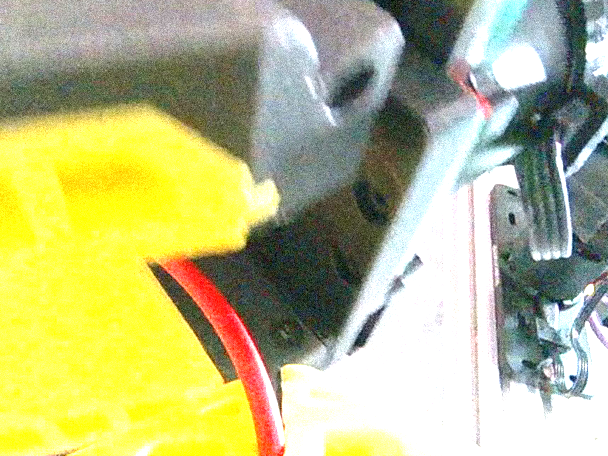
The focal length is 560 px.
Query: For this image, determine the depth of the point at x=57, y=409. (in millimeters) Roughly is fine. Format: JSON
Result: {"answer_mm": 84}
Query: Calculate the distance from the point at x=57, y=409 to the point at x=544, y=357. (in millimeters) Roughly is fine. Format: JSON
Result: {"answer_mm": 394}
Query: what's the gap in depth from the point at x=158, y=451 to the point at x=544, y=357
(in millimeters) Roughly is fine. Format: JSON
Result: {"answer_mm": 340}
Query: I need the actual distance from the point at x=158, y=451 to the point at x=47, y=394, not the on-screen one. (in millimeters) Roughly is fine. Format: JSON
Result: {"answer_mm": 25}
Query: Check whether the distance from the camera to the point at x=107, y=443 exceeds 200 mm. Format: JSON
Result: {"answer": false}
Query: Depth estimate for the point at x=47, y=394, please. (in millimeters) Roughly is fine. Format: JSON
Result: {"answer_mm": 85}
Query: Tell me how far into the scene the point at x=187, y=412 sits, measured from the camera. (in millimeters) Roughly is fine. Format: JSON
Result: {"answer_mm": 77}
